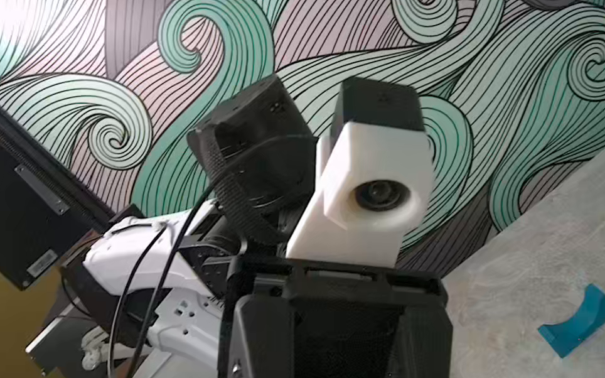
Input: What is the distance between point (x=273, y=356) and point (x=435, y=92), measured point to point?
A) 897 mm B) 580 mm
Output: B
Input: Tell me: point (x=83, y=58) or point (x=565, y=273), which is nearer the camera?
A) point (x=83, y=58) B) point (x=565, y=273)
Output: B
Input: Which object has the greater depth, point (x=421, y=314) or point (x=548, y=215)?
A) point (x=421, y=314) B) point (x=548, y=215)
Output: B
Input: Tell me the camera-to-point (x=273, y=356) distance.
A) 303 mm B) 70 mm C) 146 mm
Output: C
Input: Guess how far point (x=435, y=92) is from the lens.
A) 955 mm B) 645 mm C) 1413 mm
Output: B
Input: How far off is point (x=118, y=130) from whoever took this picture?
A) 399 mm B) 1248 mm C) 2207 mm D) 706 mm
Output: D
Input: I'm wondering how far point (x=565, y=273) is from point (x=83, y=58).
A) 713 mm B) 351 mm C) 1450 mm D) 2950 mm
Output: A
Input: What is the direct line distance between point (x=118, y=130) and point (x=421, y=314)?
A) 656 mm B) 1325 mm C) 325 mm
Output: A
